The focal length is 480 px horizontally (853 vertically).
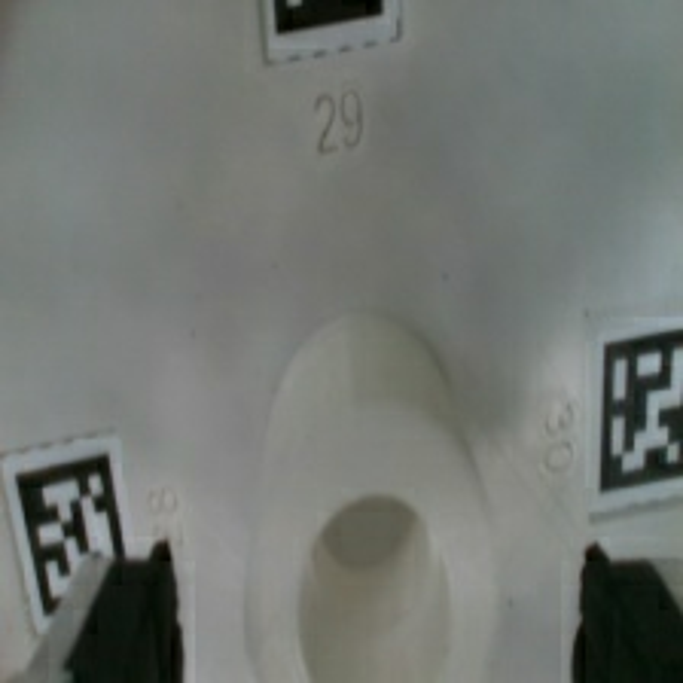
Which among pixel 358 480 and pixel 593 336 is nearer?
pixel 358 480

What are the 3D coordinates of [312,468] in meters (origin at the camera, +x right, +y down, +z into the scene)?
(-0.005, 0.012, 0.076)

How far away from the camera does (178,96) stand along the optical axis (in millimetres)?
89

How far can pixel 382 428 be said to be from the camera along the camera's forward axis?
0.248ft

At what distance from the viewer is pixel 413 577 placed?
0.099 metres

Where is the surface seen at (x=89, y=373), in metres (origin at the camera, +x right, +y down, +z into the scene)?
(-0.052, 0.004, 0.097)

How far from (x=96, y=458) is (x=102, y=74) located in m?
0.044

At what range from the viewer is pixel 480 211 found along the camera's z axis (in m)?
0.095

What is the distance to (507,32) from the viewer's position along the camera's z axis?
0.091 m

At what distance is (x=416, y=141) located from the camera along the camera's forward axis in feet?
0.303

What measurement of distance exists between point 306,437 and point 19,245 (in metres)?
0.062

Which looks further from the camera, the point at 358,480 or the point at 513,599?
the point at 513,599

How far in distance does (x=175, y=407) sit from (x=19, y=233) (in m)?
0.034

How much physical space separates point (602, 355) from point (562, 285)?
0.042 feet

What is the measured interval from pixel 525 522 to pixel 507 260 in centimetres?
3.4

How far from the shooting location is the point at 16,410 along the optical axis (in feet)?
0.322

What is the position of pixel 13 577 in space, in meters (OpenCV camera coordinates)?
(-0.072, 0.030, 0.104)

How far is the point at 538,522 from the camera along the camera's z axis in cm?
10.6

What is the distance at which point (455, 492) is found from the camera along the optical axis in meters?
0.078

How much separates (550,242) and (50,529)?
0.109 metres
